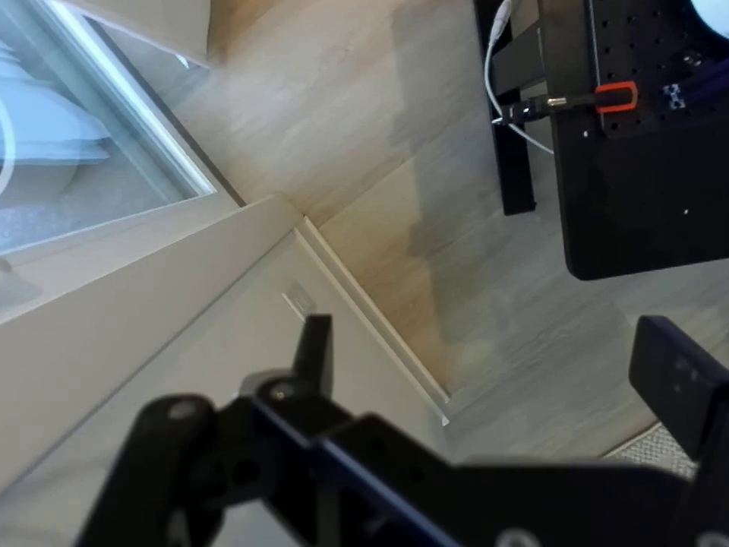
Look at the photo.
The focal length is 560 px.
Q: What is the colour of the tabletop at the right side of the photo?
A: Black
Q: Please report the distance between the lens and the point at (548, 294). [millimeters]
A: 1377 mm
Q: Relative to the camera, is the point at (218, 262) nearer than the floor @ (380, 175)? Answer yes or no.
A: yes
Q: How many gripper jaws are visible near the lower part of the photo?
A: Two jaws
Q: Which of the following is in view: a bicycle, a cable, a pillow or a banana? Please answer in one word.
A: Cable
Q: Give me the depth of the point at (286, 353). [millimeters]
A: 763 mm
